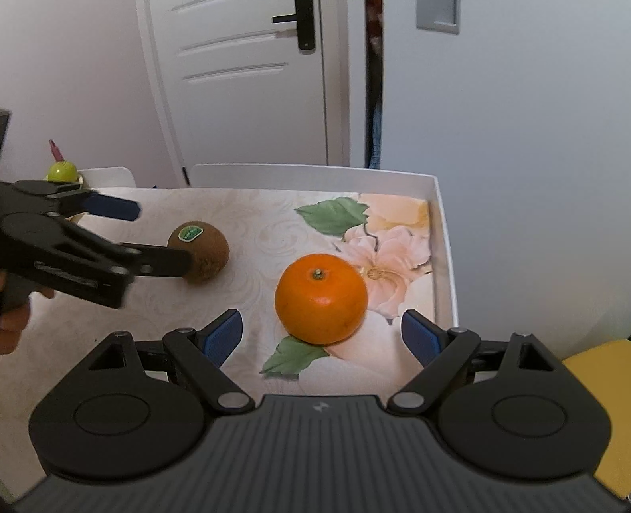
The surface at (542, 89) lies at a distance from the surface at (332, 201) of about 28.4 cm.
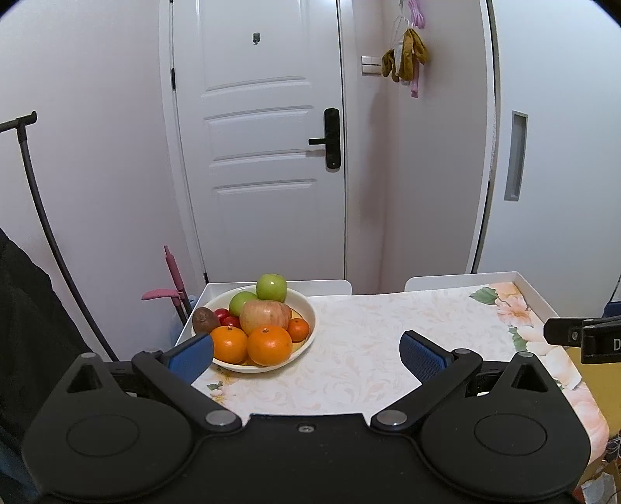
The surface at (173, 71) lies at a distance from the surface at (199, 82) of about 15.7 cm.
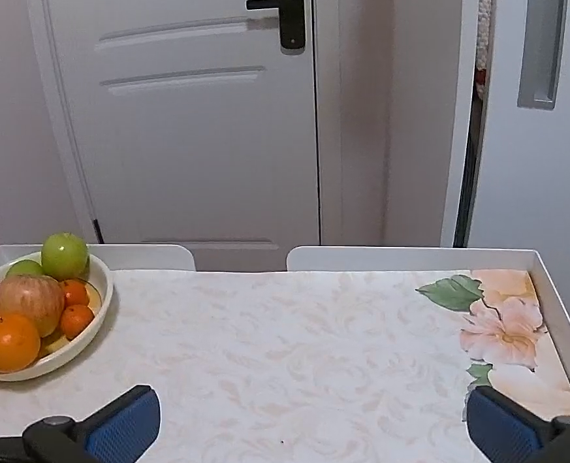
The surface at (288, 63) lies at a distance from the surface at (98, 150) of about 65.4 cm.
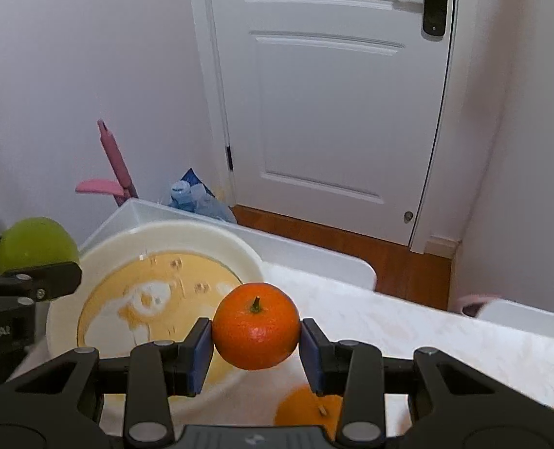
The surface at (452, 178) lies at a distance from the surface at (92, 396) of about 125.9 cm.
